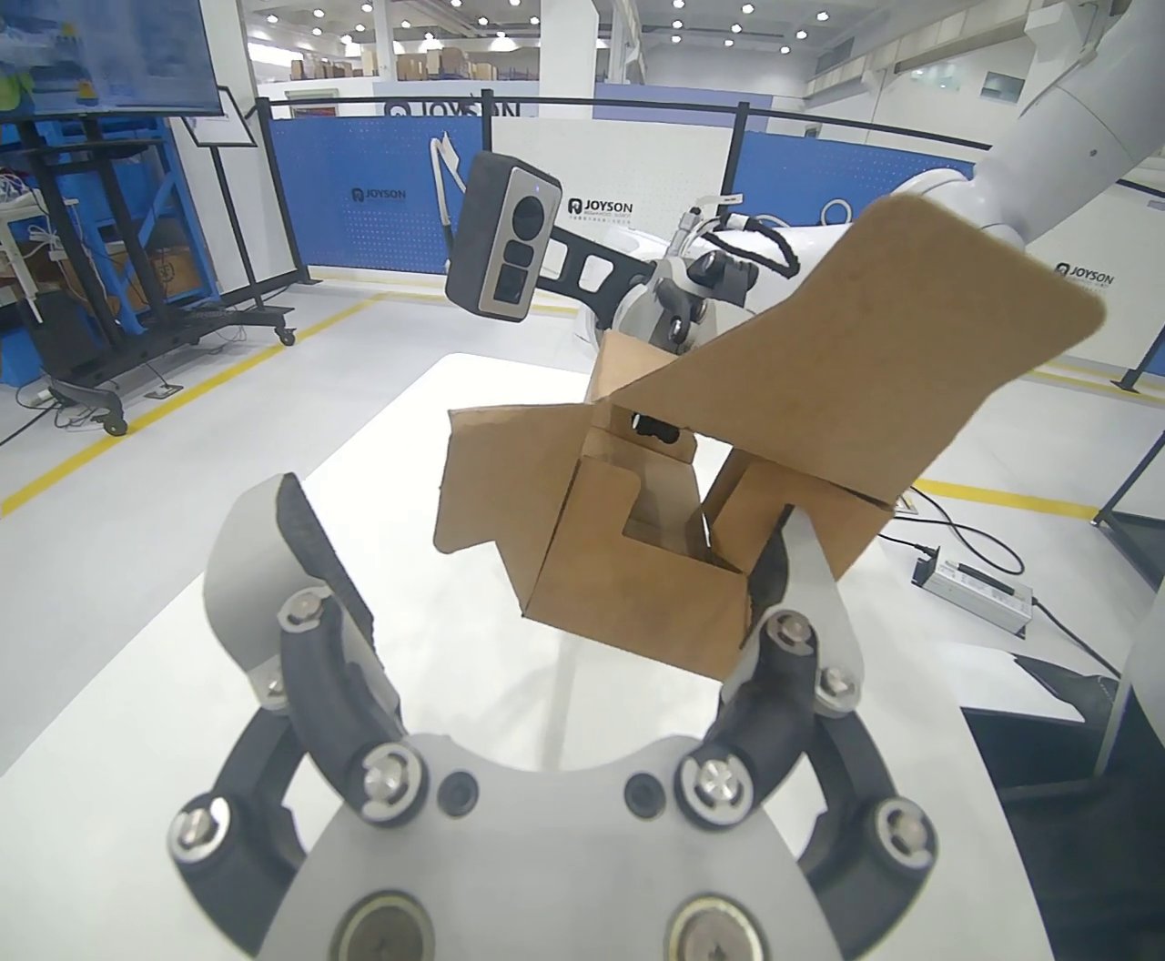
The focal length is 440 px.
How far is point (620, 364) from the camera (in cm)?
12.9
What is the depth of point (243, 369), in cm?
204.1
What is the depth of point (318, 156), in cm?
273.8
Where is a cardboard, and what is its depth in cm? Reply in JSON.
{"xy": [839, 391], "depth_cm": 7.9}
